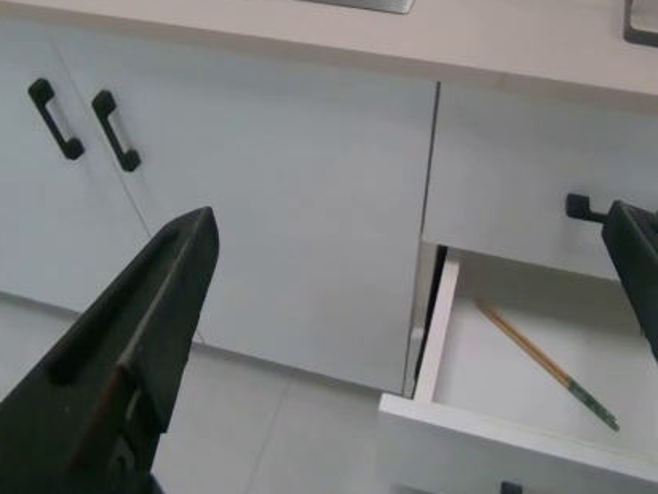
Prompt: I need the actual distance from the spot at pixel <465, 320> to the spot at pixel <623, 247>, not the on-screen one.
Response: 599 mm

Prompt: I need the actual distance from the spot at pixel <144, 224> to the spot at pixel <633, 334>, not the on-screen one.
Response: 659 mm

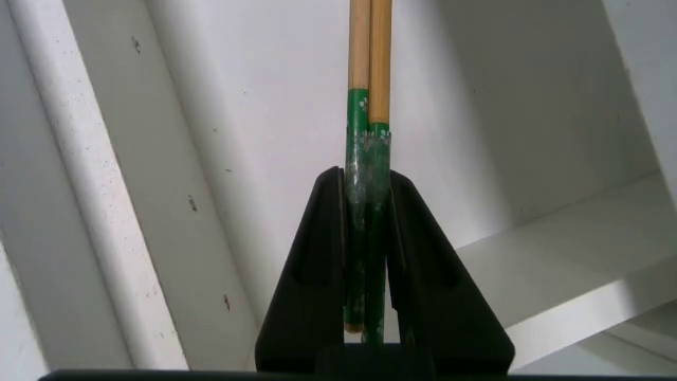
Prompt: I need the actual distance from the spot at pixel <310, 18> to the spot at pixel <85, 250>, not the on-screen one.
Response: 216 mm

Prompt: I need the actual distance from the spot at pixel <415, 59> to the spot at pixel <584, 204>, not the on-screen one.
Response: 190 mm

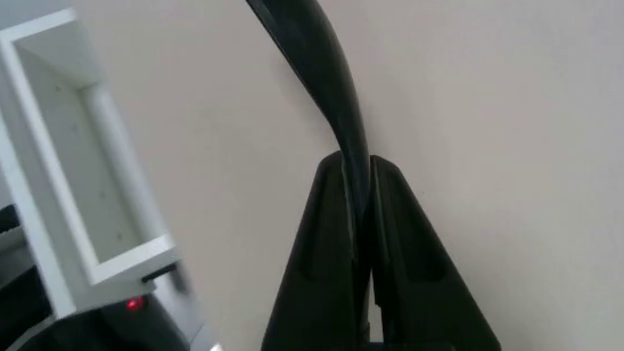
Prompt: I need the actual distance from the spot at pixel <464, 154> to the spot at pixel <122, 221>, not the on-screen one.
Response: 503 mm

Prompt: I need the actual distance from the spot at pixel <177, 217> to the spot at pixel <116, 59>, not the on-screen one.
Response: 71 mm

